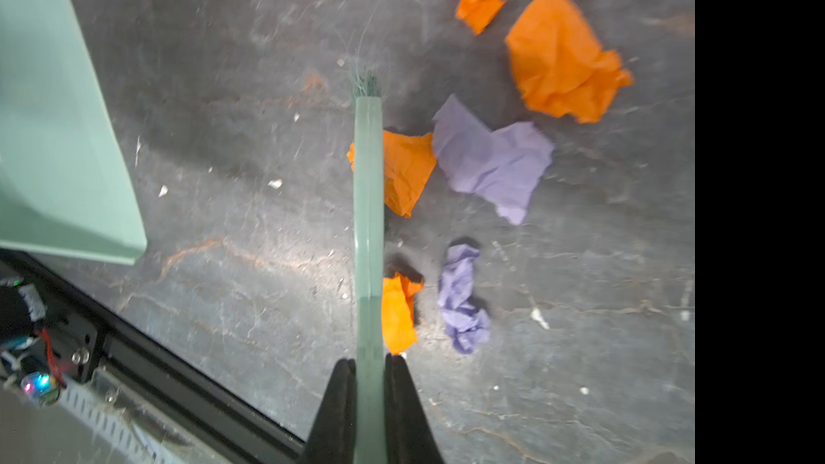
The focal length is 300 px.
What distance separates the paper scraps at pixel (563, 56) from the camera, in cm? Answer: 17.9
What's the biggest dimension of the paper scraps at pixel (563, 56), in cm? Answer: 7.8
